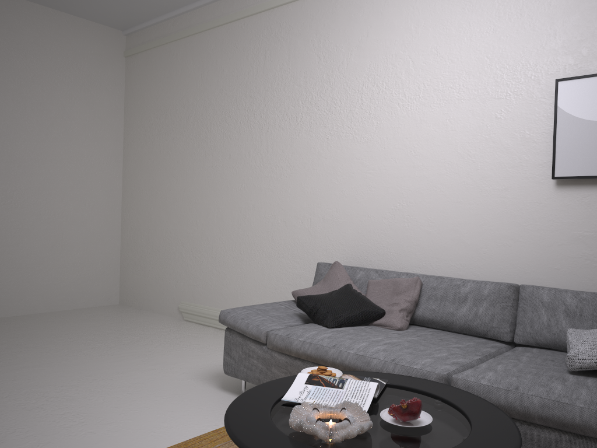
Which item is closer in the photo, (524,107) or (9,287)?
(524,107)

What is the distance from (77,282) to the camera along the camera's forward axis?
18.9 ft

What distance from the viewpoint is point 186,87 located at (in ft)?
17.5

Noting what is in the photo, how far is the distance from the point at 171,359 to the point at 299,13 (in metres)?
2.98

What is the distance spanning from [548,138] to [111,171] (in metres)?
4.79

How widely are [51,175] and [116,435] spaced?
3832 mm

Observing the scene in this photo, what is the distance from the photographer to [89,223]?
5.83 meters

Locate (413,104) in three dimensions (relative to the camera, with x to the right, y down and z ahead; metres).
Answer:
(0.66, -0.84, 3.64)

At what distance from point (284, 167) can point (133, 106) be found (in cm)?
256

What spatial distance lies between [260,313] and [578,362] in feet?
5.80

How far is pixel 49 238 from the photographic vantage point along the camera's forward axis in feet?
18.0

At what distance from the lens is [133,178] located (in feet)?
19.5

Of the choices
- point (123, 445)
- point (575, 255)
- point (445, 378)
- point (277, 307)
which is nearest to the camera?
point (445, 378)

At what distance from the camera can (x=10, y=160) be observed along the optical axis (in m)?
5.19

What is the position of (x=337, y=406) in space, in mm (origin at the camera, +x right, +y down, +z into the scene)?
(61, 592, 1679)

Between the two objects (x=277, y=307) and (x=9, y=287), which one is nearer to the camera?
(x=277, y=307)

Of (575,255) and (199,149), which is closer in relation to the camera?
(575,255)

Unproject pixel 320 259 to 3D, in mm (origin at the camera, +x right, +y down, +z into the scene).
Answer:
(10, 285, 4166)

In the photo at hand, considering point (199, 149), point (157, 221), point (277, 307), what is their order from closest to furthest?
point (277, 307), point (199, 149), point (157, 221)

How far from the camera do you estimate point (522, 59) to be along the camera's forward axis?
10.4ft

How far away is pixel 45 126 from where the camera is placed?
5.43m

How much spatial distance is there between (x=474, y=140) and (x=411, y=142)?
1.52 feet

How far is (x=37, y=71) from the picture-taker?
5357 millimetres
